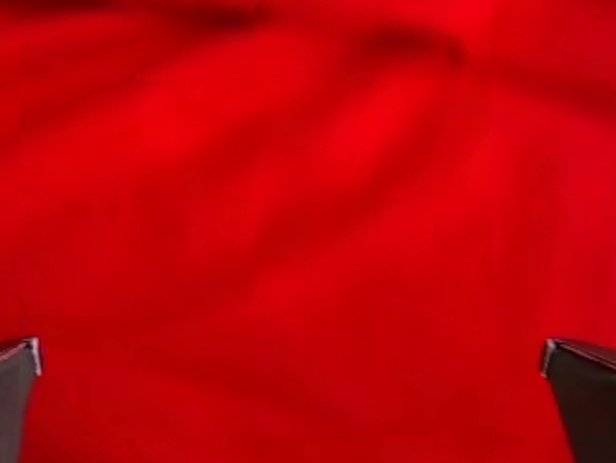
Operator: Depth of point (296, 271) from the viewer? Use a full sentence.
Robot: From the viewpoint of this photo, point (296, 271) is 169 mm away.
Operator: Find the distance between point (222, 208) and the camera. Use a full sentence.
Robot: Along the camera's viewing axis, point (222, 208) is 179 mm out.
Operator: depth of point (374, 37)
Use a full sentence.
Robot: The depth of point (374, 37) is 206 mm.
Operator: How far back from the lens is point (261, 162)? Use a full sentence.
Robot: Along the camera's viewing axis, point (261, 162) is 187 mm out.
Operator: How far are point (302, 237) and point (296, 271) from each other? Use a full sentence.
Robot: A string stretched from point (302, 237) to point (296, 271) would measure 9 mm.
